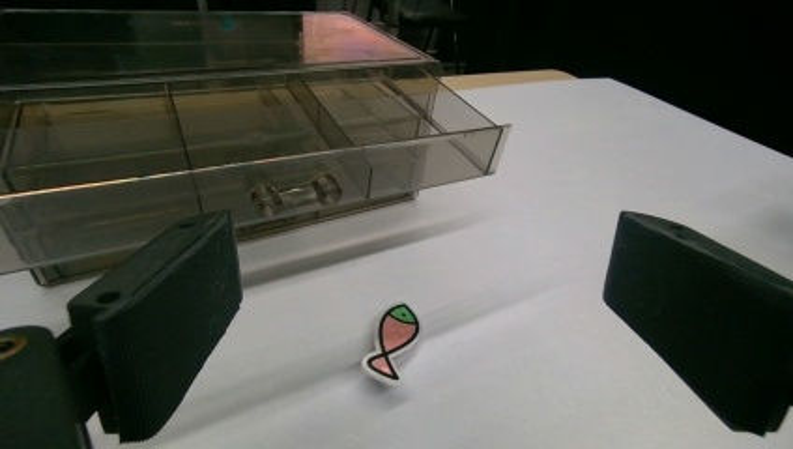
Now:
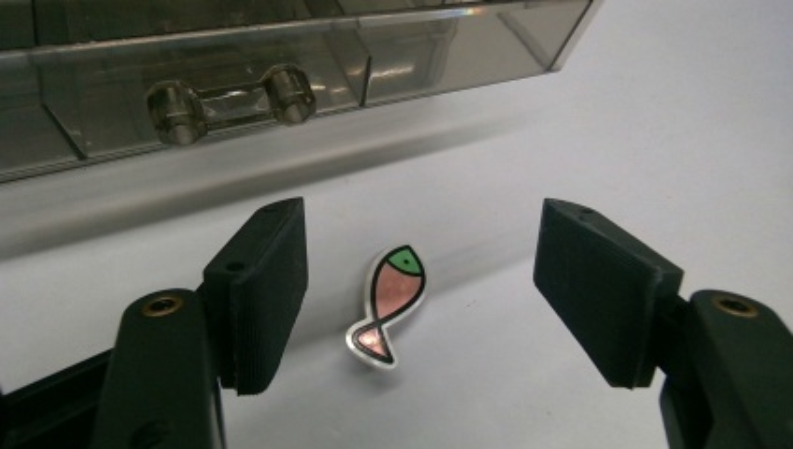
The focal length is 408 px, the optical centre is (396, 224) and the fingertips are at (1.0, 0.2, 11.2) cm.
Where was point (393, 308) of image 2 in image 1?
[396, 344]
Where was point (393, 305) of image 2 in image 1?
[396, 343]
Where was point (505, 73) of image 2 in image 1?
[458, 176]
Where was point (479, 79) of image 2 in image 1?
[442, 180]
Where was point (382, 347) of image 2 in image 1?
[389, 369]
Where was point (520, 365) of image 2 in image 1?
[499, 386]
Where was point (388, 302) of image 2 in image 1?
[392, 341]
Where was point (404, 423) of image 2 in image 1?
[412, 429]
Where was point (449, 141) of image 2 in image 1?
[430, 232]
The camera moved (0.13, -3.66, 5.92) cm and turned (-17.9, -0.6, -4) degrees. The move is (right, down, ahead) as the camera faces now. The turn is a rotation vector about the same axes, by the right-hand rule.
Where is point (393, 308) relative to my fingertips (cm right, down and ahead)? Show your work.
Same point in image 1: (396, 344)
Lens distortion: small
Corrected for the turn = (396, 344) rotated by (17.9, 0.6, 4) degrees = (397, 213)
Parallax in y = 213 - 308 = -95 px
Pixels from centre = 213 - 224 = -11 px
Depth = (focal length * move down - pixels from centre * move ahead) / parallax = (408 * (-3.66) - (-11) * 5.92) / (-95) = (-1493.28 - (-65.12)) / (-95) = -1428.16 / (-95) = 15.0 cm
Right of the camera = (x - centre x) * depth / focal length = (393 - 396) * 15.0 / 408 = -0.1 cm
Down from the camera = (y - centre y) * depth / focal length = (308 - 224) * 15.0 / 408 = 3.1 cm
Offset = (right, down, depth) - fingertips = (-0.1, 3.1, 15.0) - (1.0, 0.2, 11.2) = (-1.1, 2.9, 3.8) cm
If I closed now, would that point be between the fingertips? no
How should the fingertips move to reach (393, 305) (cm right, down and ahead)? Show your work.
Same point in image 1: (396, 343)
Lens distortion: small
Corrected for the turn = (396, 343) rotated by (17.9, 0.6, 4) degrees = (397, 212)
Parallax in y = 212 - 305 = -93 px
Pixels from centre = 212 - 224 = -12 px
Depth = (focal length * move down - pixels from centre * move ahead) / parallax = (408 * (-3.66) - (-12) * 5.92) / (-93) = (-1493.28 - (-71.04)) / (-93) = -1422.24 / (-93) = 15.3 cm
Right of the camera = (x - centre x) * depth / focal length = (393 - 396) * 15.3 / 408 = -0.1 cm
Down from the camera = (y - centre y) * depth / focal length = (305 - 224) * 15.3 / 408 = 3.0 cm
Offset = (right, down, depth) - fingertips = (-0.1, 3.0, 15.3) - (1.0, 0.2, 11.2) = (-1.1, 2.8, 4.1) cm
If I closed now, would that point be between the fingertips? no
